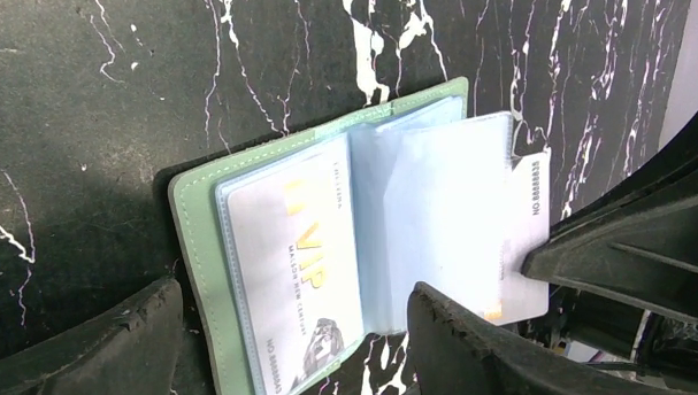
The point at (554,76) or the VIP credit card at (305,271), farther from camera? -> the point at (554,76)
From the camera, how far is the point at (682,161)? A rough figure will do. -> 9 inches
